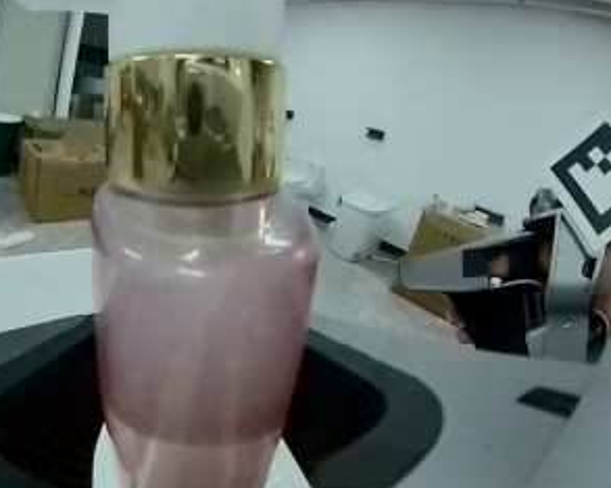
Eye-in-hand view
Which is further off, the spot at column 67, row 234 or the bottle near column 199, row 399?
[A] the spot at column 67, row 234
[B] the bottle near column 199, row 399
A

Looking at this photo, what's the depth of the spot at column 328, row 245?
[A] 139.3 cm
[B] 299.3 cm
B

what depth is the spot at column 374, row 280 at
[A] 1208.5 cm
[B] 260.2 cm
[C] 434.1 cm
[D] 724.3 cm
B

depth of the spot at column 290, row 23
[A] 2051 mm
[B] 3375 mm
B

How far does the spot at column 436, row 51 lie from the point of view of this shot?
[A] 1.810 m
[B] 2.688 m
B

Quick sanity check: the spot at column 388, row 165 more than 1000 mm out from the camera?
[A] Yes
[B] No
A

